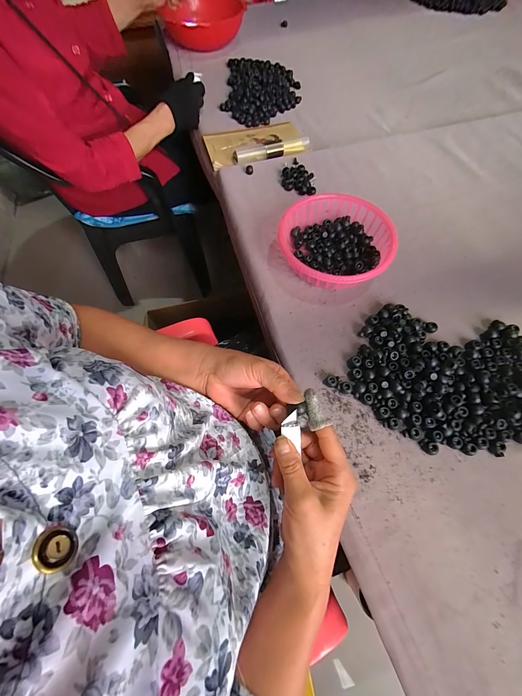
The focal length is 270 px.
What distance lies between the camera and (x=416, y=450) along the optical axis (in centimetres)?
32.5

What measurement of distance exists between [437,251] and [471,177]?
22.3 centimetres

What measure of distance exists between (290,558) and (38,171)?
2.747 ft

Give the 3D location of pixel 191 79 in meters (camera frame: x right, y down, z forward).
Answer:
(-0.162, -0.622, 0.640)

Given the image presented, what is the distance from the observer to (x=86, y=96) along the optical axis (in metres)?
0.583

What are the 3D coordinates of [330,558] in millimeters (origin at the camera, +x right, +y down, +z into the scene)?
(59, 180, 230)

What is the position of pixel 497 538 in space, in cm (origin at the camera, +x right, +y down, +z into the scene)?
(25.3, 20.3, 29.0)

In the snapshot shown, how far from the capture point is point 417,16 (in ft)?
2.961

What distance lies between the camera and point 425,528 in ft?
0.960

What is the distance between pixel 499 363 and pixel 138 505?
1.446ft

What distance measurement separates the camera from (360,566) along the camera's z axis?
27.7 cm

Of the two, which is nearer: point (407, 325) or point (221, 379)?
point (221, 379)

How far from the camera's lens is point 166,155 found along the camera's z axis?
0.715 m

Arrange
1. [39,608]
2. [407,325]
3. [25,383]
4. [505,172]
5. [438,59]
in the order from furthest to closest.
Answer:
[438,59]
[505,172]
[407,325]
[25,383]
[39,608]

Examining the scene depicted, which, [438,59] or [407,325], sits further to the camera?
[438,59]

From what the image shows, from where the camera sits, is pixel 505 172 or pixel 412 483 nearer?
pixel 412 483

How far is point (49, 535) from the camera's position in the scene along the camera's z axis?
0.455 ft

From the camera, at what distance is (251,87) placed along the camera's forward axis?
27.09 inches

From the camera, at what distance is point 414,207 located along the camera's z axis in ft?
1.637

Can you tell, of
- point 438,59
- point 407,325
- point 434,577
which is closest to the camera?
point 434,577

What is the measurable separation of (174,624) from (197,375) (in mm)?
205

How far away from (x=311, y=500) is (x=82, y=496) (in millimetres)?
173

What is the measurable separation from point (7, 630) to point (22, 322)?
8.23 inches
